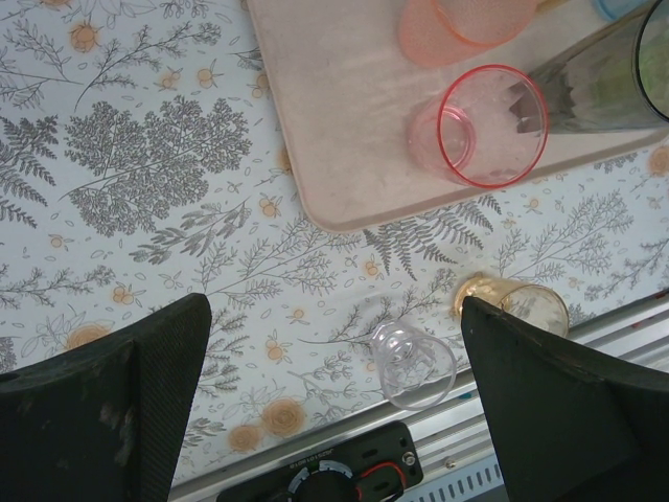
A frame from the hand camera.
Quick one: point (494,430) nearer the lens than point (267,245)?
yep

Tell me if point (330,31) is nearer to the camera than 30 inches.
yep

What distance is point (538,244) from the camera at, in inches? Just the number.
15.9

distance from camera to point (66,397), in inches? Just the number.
2.7

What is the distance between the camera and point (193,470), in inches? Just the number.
15.1

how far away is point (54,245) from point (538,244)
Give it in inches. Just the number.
17.3

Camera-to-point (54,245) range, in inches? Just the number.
13.2

